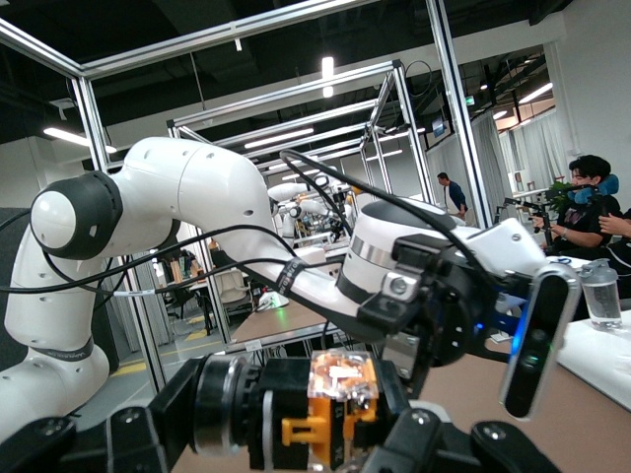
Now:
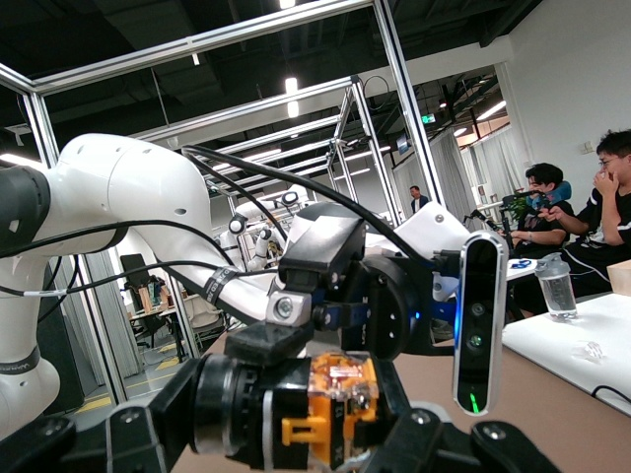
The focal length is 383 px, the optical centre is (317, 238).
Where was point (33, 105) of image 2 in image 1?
[80, 88]
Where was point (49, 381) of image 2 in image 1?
[101, 366]
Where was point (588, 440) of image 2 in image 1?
out of view
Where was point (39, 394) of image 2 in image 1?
[92, 378]
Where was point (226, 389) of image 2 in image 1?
moved
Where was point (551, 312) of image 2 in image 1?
[593, 319]
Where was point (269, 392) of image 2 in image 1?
moved
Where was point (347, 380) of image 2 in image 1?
moved
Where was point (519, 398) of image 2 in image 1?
[555, 410]
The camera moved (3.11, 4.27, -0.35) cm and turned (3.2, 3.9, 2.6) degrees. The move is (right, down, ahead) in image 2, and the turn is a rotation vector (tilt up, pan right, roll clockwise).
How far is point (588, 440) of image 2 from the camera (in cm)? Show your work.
Same point in image 1: out of view, so can't triangulate
Estimated depth ~ 64.3 cm
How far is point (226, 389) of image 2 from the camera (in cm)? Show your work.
Same point in image 1: it moved, so can't triangulate
Estimated depth ~ 12.7 cm
